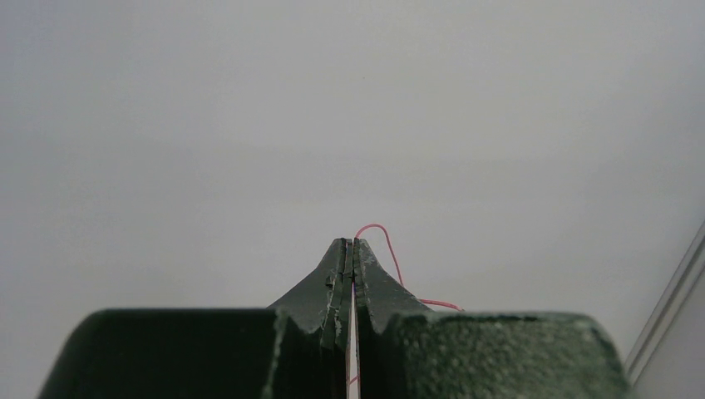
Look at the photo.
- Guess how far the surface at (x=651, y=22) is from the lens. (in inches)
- 17.2 in
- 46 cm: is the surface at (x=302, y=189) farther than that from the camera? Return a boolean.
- false
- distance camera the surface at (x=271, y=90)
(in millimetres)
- 308 mm
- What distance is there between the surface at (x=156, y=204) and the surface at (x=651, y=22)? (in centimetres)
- 59.3 cm
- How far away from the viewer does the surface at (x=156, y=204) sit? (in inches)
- 12.1 in
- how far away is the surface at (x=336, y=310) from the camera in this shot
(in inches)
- 3.1 in
